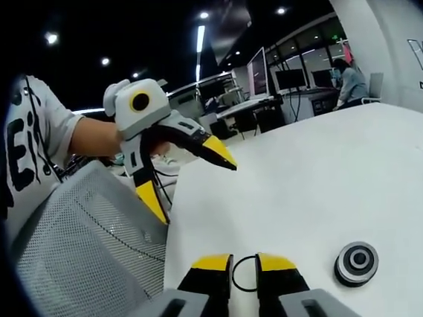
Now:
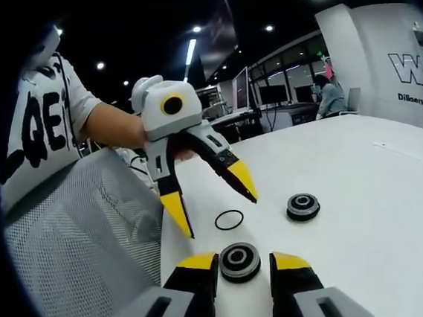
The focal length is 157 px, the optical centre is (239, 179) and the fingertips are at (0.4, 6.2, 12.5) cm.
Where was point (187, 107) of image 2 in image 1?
[155, 101]
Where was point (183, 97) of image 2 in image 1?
[149, 92]
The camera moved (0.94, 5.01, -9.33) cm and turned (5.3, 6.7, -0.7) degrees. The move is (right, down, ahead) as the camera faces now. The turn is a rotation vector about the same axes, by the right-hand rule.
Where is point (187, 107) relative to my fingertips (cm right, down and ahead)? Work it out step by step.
In image 1: (155, 101)
Lens distortion: noticeable, but triangulation still works here
With the camera's turn undone = (155, 101) rotated by (-5.3, -6.7, 0.7) degrees = (135, 112)
Parallax in x = 135 - 187 = -52 px
Pixels from centre = 135 - 239 = -104 px
Depth = (focal length * move right - pixels from centre * move ahead) / parallax = (157 * 0.94 - (-104) * (-9.33)) / (-52) = (147.58 - 970.32) / (-52) = -822.74 / (-52) = 15.8 cm
Right of the camera ≈ -5.8 cm
Down from the camera ≈ -8.2 cm
Offset = (right, down, depth) - fingertips = (-5.8, -8.2, 15.8) - (0.4, 6.2, 12.5) = (-6.2, -14.4, 3.3) cm
Between the fingers? no
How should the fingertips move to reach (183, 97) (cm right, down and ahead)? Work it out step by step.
In image 1: (149, 92)
Lens distortion: noticeable, but triangulation still works here
With the camera's turn undone = (149, 92) rotated by (-5.3, -6.7, 0.7) degrees = (129, 103)
Parallax in x = 129 - 183 = -54 px
Pixels from centre = 129 - 239 = -110 px
Depth = (focal length * move right - pixels from centre * move ahead) / parallax = (157 * 0.94 - (-110) * (-9.33)) / (-54) = (147.58 - 1026.3) / (-54) = -878.72 / (-54) = 16.3 cm
Right of the camera ≈ -6.7 cm
Down from the camera ≈ -10.0 cm
Offset = (right, down, depth) - fingertips = (-6.7, -10.0, 16.3) - (0.4, 6.2, 12.5) = (-7.1, -16.2, 3.8) cm
Between the fingers? no
